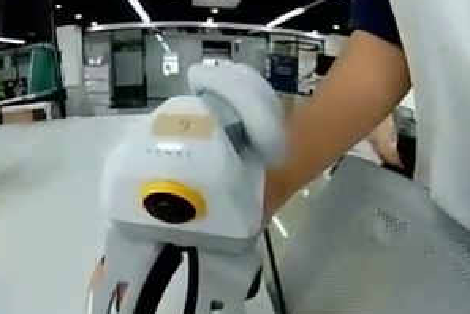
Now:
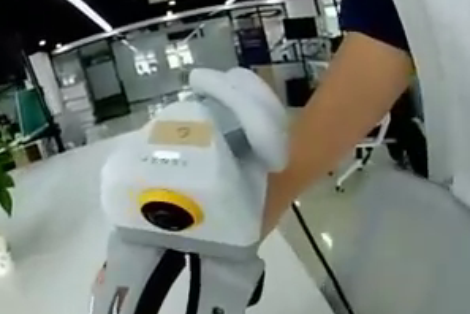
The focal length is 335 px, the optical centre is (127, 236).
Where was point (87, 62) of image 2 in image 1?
[117, 47]
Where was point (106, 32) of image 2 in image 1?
[143, 22]
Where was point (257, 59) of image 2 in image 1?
[283, 86]
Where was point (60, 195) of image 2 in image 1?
[44, 151]
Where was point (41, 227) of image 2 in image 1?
[14, 172]
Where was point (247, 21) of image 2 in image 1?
[283, 48]
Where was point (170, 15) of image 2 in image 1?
[210, 22]
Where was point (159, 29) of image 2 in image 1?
[196, 33]
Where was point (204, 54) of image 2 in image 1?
hidden
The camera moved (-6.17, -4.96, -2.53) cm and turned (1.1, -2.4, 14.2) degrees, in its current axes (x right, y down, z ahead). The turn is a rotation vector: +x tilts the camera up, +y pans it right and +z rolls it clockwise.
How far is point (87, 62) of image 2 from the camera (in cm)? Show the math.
In image 1: (117, 47)
Lens distortion: too large to triangulate
Estimated depth ≈ 529.7 cm
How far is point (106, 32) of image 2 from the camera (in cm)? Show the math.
In image 1: (143, 22)
Lens distortion: too large to triangulate
Estimated depth ≈ 507.5 cm
